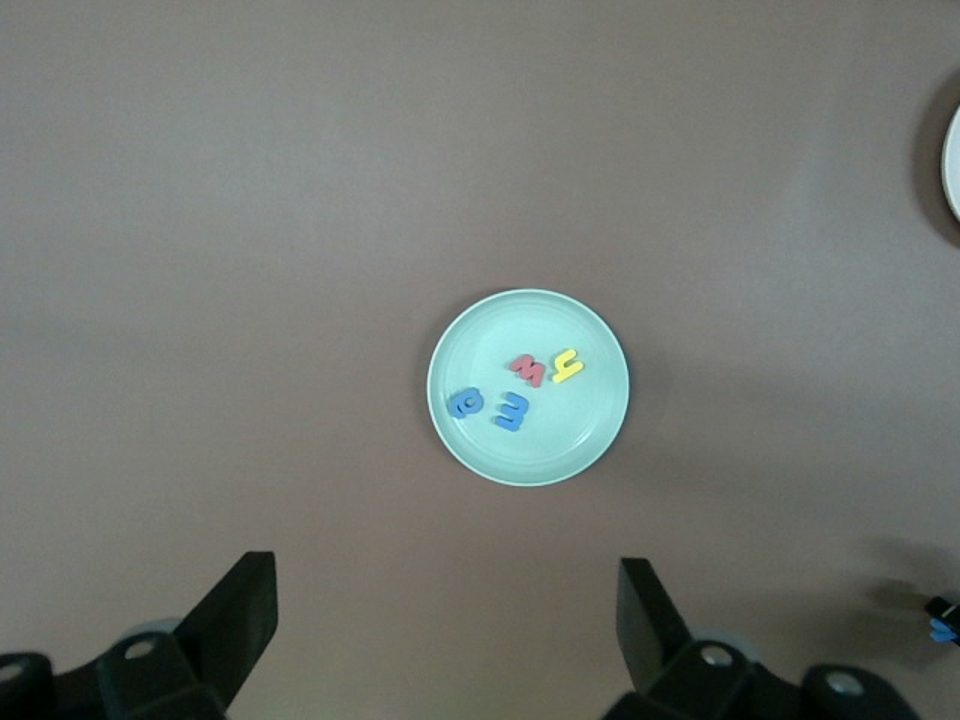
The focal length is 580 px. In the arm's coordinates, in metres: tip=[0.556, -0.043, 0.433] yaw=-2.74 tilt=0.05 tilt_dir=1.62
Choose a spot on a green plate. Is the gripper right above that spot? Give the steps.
Green plate: pixel (585, 437)
Going straight down, the gripper lands at: (482, 370)
Offset right in the image ~ 0.105 m
Offset up in the image ~ -0.070 m
Image right, in the arm's axes = (cos(yaw), sin(yaw)) = (cos(-2.74), sin(-2.74)) = (-0.920, -0.391)
Image up, in the arm's axes = (-sin(yaw), cos(yaw)) = (0.391, -0.920)
Move = offset right * image right + offset up * image up = 0.105 * (-0.920, -0.391) + (-0.070) * (0.391, -0.920) = (-0.124, 0.023) m
Target = tip + move = (0.556, -0.043) + (-0.124, 0.023) = (0.432, -0.020) m
Distance to move = sqrt((-0.124)**2 + 0.023**2) = 0.126 m
Lined up (within 0.02 m)? 0.126 >= 0.02, so no
